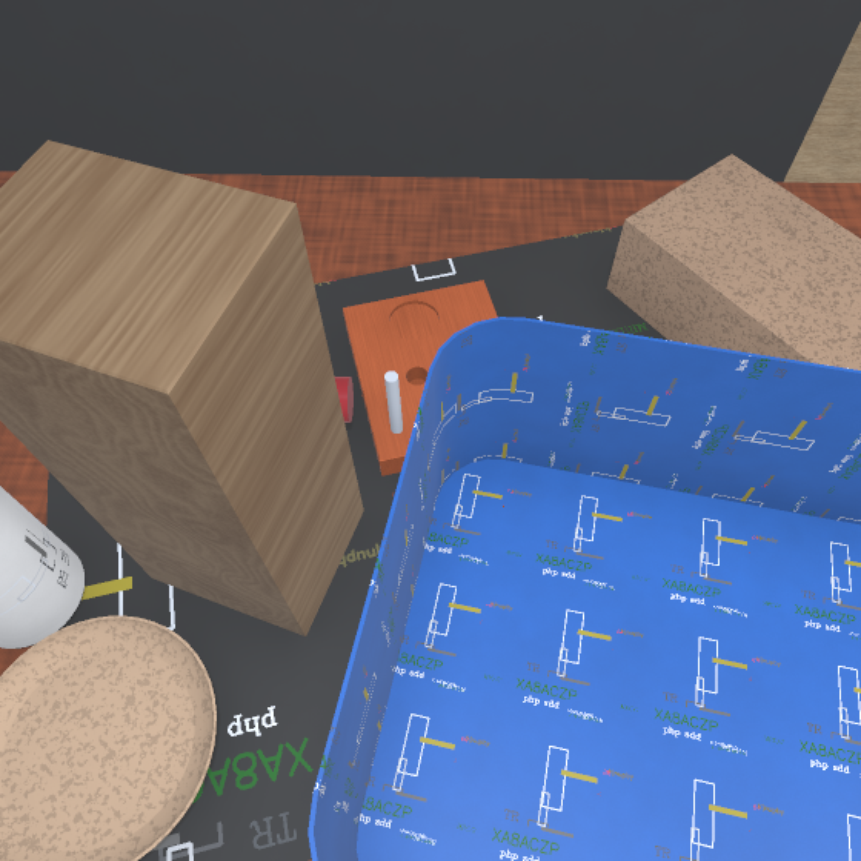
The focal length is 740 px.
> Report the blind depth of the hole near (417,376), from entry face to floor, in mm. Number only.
14
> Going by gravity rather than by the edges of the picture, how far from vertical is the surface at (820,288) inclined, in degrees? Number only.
90
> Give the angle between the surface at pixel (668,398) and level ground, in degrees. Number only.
90
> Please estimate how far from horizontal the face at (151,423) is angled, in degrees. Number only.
90
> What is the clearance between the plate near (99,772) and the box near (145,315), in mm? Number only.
25
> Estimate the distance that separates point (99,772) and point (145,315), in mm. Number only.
280
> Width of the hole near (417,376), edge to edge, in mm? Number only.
15
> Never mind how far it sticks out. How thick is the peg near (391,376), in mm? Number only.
8
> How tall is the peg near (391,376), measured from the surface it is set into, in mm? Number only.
57
